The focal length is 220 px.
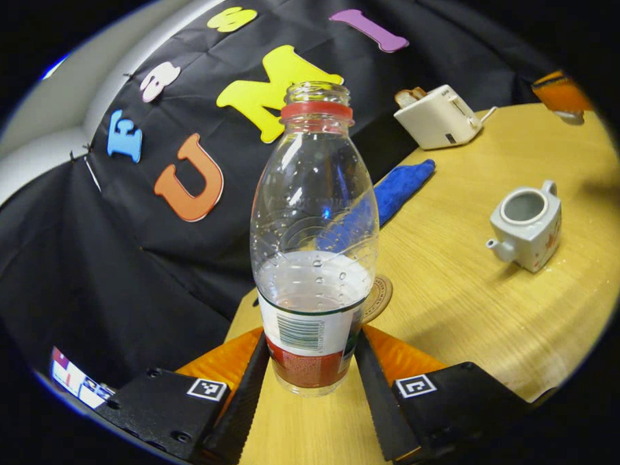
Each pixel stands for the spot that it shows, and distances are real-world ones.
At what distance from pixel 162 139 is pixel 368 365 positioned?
91.6 cm

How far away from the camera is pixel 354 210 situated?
83 mm

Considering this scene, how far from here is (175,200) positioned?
2.223 ft

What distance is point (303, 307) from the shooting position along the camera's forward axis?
8.7 cm

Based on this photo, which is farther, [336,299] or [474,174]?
[474,174]

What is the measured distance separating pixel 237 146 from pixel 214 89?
276mm

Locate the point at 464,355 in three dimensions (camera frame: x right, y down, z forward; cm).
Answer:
(12.6, 11.2, 11.8)

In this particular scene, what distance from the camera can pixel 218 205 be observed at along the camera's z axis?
26.64 inches

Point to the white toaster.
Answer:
[439, 116]

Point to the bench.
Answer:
(479,309)

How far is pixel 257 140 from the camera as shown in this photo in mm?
610

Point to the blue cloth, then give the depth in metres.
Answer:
(400, 185), 0.451 metres

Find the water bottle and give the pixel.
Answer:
[312, 248]

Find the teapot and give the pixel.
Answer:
(523, 224)

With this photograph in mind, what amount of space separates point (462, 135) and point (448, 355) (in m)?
0.561

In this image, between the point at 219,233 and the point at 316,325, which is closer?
the point at 316,325

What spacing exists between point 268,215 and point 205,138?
0.712 metres

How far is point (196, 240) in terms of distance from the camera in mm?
717

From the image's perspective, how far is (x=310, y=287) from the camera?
0.279 ft

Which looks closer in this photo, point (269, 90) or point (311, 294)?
point (311, 294)

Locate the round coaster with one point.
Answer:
[381,296]

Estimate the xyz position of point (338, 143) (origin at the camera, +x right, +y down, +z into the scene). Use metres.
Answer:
(0.011, -0.042, 0.083)

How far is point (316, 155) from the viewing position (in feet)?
0.264
